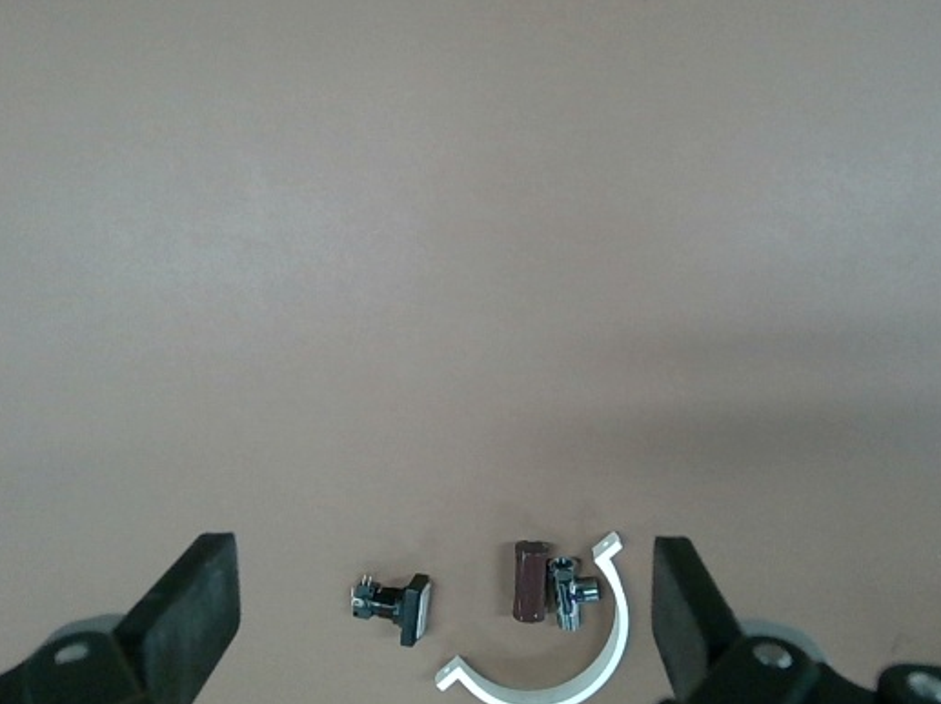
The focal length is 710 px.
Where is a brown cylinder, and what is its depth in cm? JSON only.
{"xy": [530, 552], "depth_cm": 59.1}
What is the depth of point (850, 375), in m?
0.607
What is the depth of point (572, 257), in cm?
60.2
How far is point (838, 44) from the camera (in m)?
0.596
